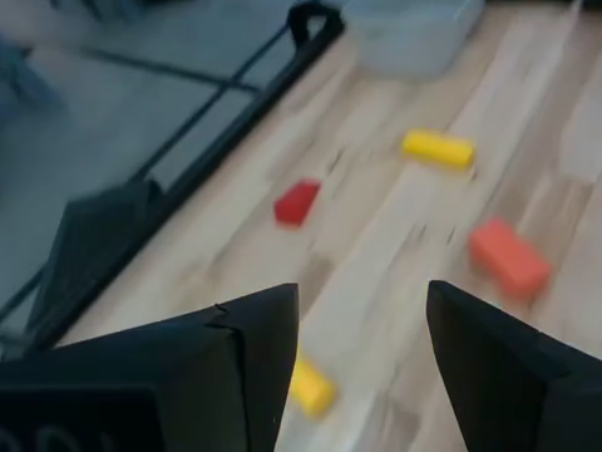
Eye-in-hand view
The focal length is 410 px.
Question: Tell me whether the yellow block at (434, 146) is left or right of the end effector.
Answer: right

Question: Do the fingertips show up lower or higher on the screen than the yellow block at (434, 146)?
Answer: lower

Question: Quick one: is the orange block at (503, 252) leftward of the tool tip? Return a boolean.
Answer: false

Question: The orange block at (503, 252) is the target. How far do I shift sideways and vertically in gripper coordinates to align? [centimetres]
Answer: 13.4 centimetres right, 7.4 centimetres down

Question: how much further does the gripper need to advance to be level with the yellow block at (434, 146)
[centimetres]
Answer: approx. 34.1 centimetres

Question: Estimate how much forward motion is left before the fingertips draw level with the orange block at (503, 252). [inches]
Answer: approx. 8.1 inches

